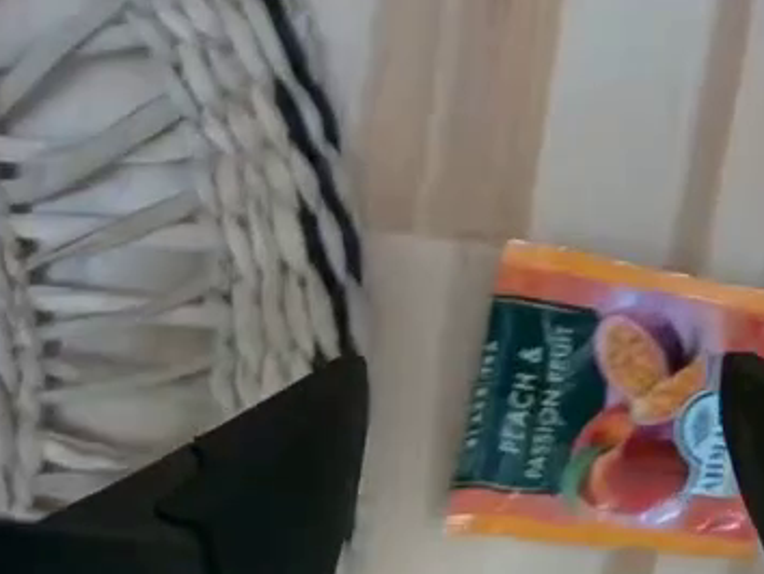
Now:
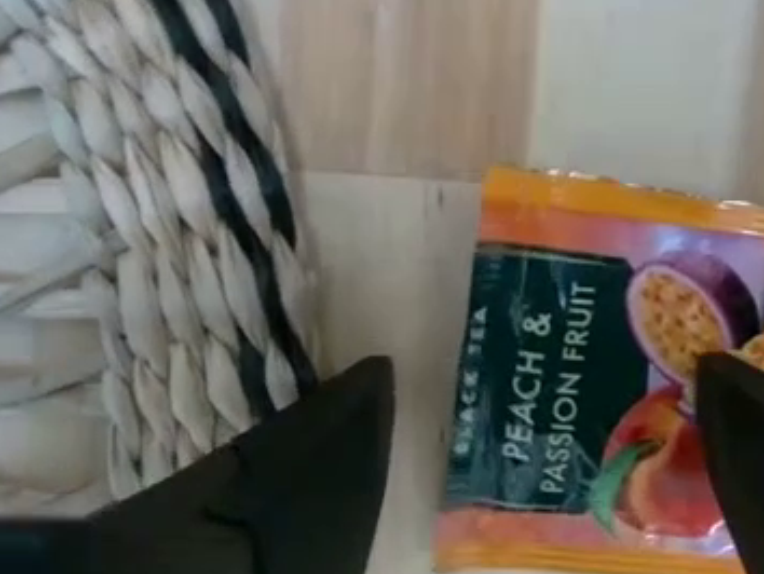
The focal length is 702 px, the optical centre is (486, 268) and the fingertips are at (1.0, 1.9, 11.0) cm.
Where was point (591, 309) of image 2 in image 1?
[570, 344]
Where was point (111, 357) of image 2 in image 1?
[220, 358]
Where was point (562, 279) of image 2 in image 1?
[550, 322]
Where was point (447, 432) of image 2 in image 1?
[461, 430]
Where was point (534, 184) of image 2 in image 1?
[536, 253]
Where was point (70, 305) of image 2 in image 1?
[194, 317]
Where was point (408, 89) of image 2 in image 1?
[449, 177]
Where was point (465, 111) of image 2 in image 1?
[489, 196]
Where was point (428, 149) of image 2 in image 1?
[459, 219]
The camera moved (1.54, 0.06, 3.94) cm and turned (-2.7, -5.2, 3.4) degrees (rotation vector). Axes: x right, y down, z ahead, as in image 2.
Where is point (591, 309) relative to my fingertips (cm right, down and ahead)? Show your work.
Match in image 1: (570, 344)
Lens distortion: small
With the camera's turn undone = (570, 344) rotated by (2.7, 5.2, -3.4) degrees = (638, 305)
Disparity in x = 638 - 591 = 47 px
Pixels from centre = 638 - 486 = 152 px
Depth = (focal length · move right - pixels from centre · move ahead) / disparity = (702 · 1.54 - 152 · 3.94) / 47 = (1081.08 - 598.88) / 47 = 482.2 / 47 = 10.3 cm
Right of the camera = (x - centre x) · depth / focal length = (591 - 486) · 10.3 / 702 = 1.5 cm
Down from the camera = (y - centre y) · depth / focal length = (309 - 268) · 10.3 / 702 = 0.6 cm
From the fingertips = (right, down, depth) - fingertips = (1.5, 0.6, 10.3) - (1.0, 1.9, 11.0) = (0.5, -1.3, -0.7) cm
Between the fingers? maybe
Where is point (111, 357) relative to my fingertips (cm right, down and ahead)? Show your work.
Match in image 1: (220, 358)
Lens distortion: small
With the camera's turn undone = (220, 358) rotated by (2.7, 5.2, -3.4) degrees = (296, 336)
Disparity in x = 296 - 111 = 185 px
Pixels from centre = 296 - 486 = -190 px
Depth = (focal length · move right - pixels from centre · move ahead) / disparity = (702 · 1.54 - (-190) · 3.94) / 185 = (1081.08 - (-748.6)) / 185 = 1829.68 / 185 = 9.9 cm
Right of the camera = (x - centre x) · depth / focal length = (111 - 486) · 9.9 / 702 = -5.3 cm
Down from the camera = (y - centre y) · depth / focal length = (357 - 268) · 9.9 / 702 = 1.3 cm
From the fingertips = (right, down, depth) - fingertips = (-5.3, 1.3, 9.9) - (1.0, 1.9, 11.0) = (-6.3, -0.6, -1.1) cm
Between the fingers? no
